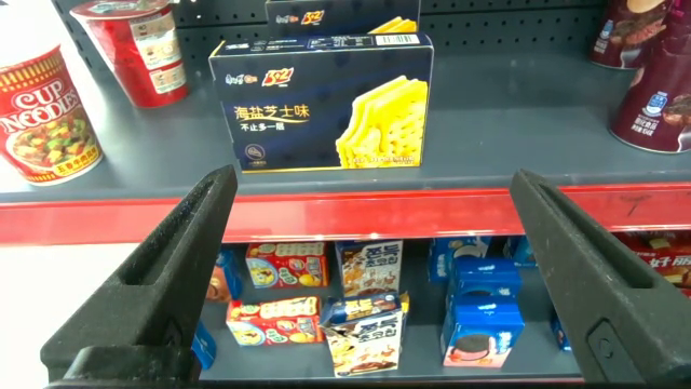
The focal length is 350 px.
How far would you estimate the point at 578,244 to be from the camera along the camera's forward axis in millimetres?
87

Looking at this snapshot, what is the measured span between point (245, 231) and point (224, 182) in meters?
0.210

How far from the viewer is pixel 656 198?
0.291 m

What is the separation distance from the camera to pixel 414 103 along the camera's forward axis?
0.268 metres

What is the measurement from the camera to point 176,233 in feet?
0.305

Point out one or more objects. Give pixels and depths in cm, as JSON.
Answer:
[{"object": "dark cracker box", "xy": [323, 103], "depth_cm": 27.0}]

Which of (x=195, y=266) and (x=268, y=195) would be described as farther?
(x=268, y=195)

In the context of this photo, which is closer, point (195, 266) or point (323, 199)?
point (195, 266)

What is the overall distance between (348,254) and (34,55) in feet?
1.460

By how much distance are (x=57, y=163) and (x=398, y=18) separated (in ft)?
1.180

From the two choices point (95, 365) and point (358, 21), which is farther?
point (358, 21)

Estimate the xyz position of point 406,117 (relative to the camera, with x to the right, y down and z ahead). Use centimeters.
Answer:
(4.8, -6.5, 27.6)

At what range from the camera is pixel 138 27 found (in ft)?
1.215

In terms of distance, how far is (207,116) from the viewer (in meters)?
0.405

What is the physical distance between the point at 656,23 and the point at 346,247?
477 mm

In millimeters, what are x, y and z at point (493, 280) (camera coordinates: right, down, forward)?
(230, 121, 547)

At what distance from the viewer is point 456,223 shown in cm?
30.3

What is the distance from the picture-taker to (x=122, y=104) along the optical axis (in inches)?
17.43
